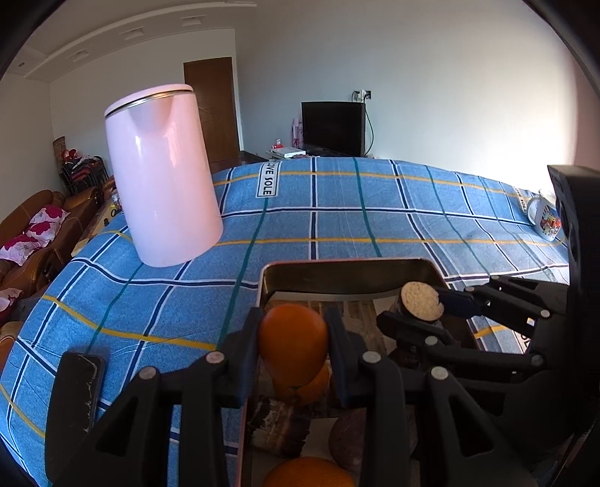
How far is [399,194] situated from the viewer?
0.355 m

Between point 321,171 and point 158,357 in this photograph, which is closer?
point 158,357

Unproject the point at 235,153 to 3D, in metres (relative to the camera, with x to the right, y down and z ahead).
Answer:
(-1.104, -1.963, 3.975)

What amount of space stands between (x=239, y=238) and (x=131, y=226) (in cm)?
14.8

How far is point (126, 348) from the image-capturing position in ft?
0.523

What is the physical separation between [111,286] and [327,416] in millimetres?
281

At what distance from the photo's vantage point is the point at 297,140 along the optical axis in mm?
2170

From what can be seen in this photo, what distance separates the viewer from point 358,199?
13.91 inches

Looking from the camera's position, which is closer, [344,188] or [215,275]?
[215,275]

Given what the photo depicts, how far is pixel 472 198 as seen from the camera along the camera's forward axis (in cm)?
34.9

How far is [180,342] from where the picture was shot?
16.9 cm

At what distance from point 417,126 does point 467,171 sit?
0.434m

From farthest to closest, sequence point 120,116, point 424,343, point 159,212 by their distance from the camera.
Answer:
1. point 159,212
2. point 120,116
3. point 424,343

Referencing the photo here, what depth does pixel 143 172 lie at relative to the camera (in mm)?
196

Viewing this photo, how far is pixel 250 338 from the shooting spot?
0.296 feet

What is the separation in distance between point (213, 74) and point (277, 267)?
442.7 centimetres

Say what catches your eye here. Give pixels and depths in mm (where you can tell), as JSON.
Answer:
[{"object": "purple-brown fruit", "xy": [346, 435], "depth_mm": 83}, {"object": "black phone", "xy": [74, 393]}, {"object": "metal tray", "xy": [337, 271], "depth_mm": 190}, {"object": "blue checked tablecloth", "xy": [337, 217], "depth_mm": 331}, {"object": "tall pink kettle", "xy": [164, 176], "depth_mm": 211}, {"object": "printed mug", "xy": [545, 219]}]

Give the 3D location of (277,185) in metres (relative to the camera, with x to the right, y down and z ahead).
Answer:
(-0.027, -0.120, 0.373)
